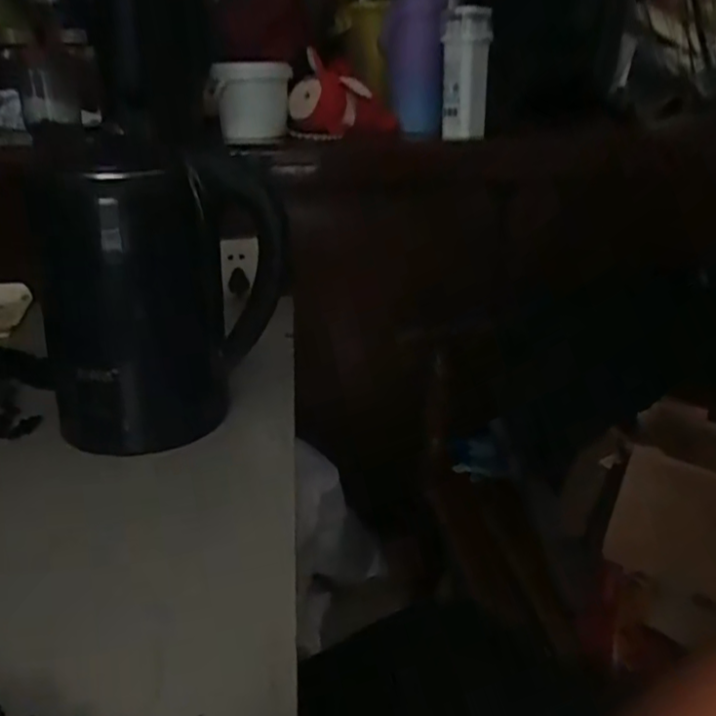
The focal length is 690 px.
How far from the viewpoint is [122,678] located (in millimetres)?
362

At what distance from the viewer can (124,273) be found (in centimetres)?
65.2

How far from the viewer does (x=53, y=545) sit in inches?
19.44

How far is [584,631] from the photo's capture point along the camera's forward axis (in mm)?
614

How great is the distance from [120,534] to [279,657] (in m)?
0.194

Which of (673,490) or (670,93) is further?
(670,93)

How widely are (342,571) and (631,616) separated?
0.655 metres

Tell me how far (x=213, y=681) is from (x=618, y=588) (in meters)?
0.358

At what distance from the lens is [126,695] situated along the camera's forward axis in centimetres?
35.3

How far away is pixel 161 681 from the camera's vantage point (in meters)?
0.362

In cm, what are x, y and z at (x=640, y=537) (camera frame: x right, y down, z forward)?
(21.2, 13.5, 51.9)

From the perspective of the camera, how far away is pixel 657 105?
40.52 inches

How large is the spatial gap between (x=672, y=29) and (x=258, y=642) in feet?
3.289

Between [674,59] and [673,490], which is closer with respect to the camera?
[673,490]

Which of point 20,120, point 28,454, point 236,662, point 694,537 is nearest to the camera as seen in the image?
point 236,662

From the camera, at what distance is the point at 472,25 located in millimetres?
917

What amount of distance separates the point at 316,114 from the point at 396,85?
5.11 inches

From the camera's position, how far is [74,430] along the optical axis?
0.625 meters

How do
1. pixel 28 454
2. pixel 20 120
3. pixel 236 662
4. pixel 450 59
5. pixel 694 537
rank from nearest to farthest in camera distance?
1. pixel 236 662
2. pixel 694 537
3. pixel 28 454
4. pixel 450 59
5. pixel 20 120

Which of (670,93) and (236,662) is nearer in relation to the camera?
(236,662)

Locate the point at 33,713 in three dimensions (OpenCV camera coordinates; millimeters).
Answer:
(-157, 172, 335)

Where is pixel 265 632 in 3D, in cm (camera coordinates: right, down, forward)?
(-5.2, 15.5, 39.1)

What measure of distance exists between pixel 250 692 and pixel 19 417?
388 mm
